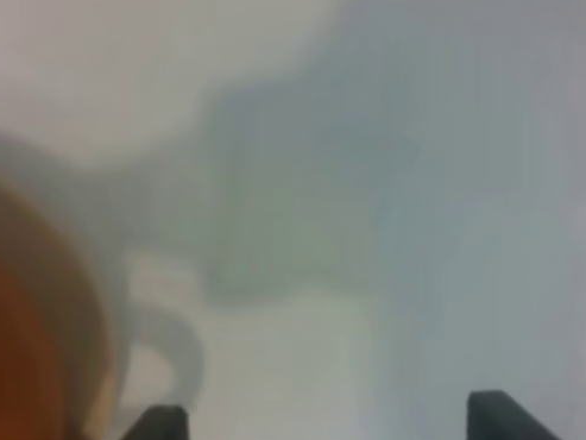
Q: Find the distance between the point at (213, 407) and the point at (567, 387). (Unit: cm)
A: 11.8 centimetres
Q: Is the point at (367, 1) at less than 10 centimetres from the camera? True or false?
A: false
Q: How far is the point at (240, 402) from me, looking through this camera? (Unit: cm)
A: 21.3 centimetres
